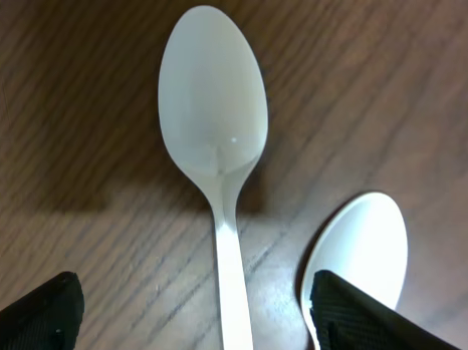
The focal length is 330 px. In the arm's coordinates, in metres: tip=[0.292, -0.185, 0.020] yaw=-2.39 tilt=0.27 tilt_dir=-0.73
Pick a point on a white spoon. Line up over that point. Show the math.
White spoon: at (360, 251)
Going straight down, the gripper lands at: (193, 254)
Error right in the image ≈ 0.064 m
Error up in the image ≈ 0.004 m
Image right, in the arm's axes = (cos(yaw), sin(yaw)) = (cos(-2.39), sin(-2.39)) = (-0.731, -0.683)
Image up, in the arm's axes = (-sin(yaw), cos(yaw)) = (0.683, -0.731)
Move = error right · image right + error up · image up = 0.064 · (-0.731, -0.683) + 0.004 · (0.683, -0.731) = (-0.044, -0.047) m
New position = tip + move = (0.292, -0.185) + (-0.044, -0.047) = (0.248, -0.232) m
Distance to move = √((-0.044)² + (-0.047)²) = 0.064 m
Lined up already (within 0.02 m)? 0.064 ≥ 0.02, so no
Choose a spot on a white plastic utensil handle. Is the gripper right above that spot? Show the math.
White plastic utensil handle: at (235, 310)
Going straight down, the gripper lands at: (193, 254)
Error right in the image ≈ 0.018 m
Error up in the image ≈ -0.023 m
Image right, in the arm's axes = (cos(yaw), sin(yaw)) = (cos(-2.39), sin(-2.39)) = (-0.731, -0.683)
Image up, in the arm's axes = (-sin(yaw), cos(yaw)) = (0.683, -0.731)
Move = error right · image right + error up · image up = 0.018 · (-0.731, -0.683) + (-0.023) · (0.683, -0.731) = (-0.029, 0.005) m
New position = tip + move = (0.292, -0.185) + (-0.029, 0.005) = (0.263, -0.180) m
Distance to move = √((-0.029)² + 0.005²) = 0.029 m
Lined up (within 0.02 m)? 0.029 ≥ 0.02, so no
